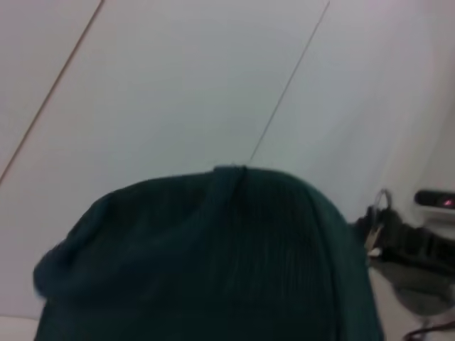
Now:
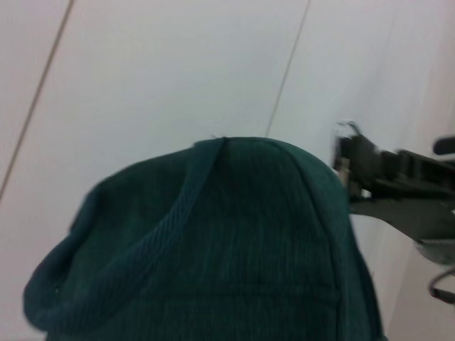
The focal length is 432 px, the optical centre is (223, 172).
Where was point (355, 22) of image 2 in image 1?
[347, 71]
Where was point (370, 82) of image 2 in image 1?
[352, 127]
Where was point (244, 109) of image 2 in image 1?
[234, 135]
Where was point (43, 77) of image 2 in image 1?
[61, 82]
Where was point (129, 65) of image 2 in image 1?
[139, 82]
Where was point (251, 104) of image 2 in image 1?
[242, 131]
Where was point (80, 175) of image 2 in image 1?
[77, 174]
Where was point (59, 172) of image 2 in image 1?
[58, 169]
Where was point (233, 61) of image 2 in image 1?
[233, 91]
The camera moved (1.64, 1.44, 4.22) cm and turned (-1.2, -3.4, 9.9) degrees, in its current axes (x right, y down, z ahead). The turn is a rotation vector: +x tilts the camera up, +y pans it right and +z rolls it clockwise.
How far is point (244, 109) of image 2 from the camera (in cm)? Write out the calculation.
Match in image 1: (234, 135)
Lens distortion: small
Without the rotation = (234, 135) rotated by (1.2, 3.4, -9.9) degrees = (252, 122)
Shift in y = 122 - 109 = 13 px
Pixels from centre = 122 - 172 = -50 px
Depth = (focal length * move down - pixels from centre * move ahead) / shift = (432 * 1.44 - (-50) * 4.22) / 13 = (622.08 - (-211)) / 13 = 833.08 / 13 = 64.1 cm
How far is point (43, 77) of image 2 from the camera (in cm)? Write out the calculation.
Match in image 1: (61, 82)
Lens distortion: small
Without the rotation = (61, 82) rotated by (1.2, 3.4, -9.9) degrees = (75, 101)
Shift in x = 75 - 43 = 32 px
Pixels from centre = 75 - 223 = -148 px
Depth = (focal length * move right - pixels from centre * move ahead) / shift = (432 * 1.64 - (-148) * 4.22) / 32 = (708.48 - (-624.56)) / 32 = 1333.04 / 32 = 41.7 cm
